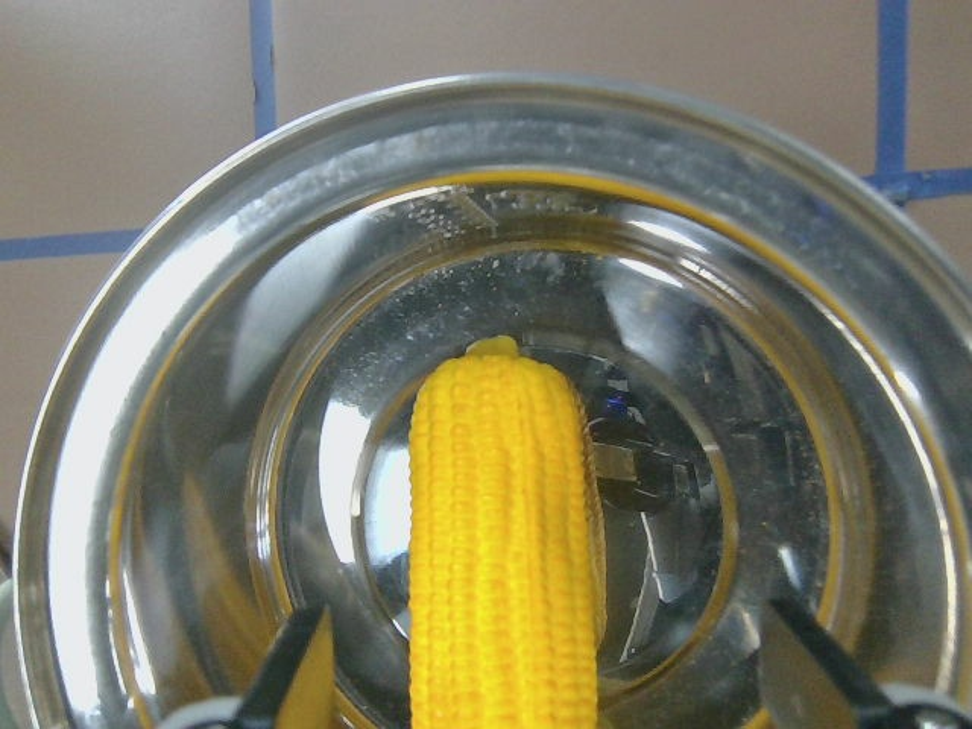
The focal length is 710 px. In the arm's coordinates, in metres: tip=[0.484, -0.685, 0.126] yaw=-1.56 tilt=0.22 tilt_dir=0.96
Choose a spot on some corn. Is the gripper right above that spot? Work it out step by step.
Corn: pixel (508, 530)
Going straight down, the gripper lands at: (548, 601)
Offset right in the picture ≈ -0.010 m
Offset up in the picture ≈ 0.017 m
Picture right, in the arm's axes = (cos(yaw), sin(yaw)) = (cos(-1.56), sin(-1.56)) = (0.011, -1.000)
Picture up, in the arm's axes = (-sin(yaw), cos(yaw)) = (1.000, 0.011)
Move = offset right · picture right + offset up · picture up = -0.010 · (0.011, -1.000) + 0.017 · (1.000, 0.011) = (0.017, 0.010) m
Target = tip + move = (0.484, -0.685) + (0.017, 0.010) = (0.501, -0.675) m
Distance to move = √(0.017² + 0.010²) = 0.01972 m
Lined up (within 0.02 m)? 0.01972 < 0.02, so yes
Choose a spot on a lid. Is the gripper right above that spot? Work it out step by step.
Lid: pixel (754, 325)
Going straight down, the gripper lands at: (548, 601)
Offset right in the picture ≈ 0.057 m
Offset up in the picture ≈ 0.069 m
Picture right, in the arm's axes = (cos(yaw), sin(yaw)) = (cos(-1.56), sin(-1.56)) = (0.011, -1.000)
Picture up, in the arm's axes = (-sin(yaw), cos(yaw)) = (1.000, 0.011)
Move = offset right · picture right + offset up · picture up = 0.057 · (0.011, -1.000) + 0.069 · (1.000, 0.011) = (0.070, -0.056) m
Target = tip + move = (0.484, -0.685) + (0.070, -0.056) = (0.554, -0.741) m
Distance to move = √(0.070² + (-0.056)²) = 0.090 m
Lined up (within 0.02 m)? 0.090 ≥ 0.02, so no
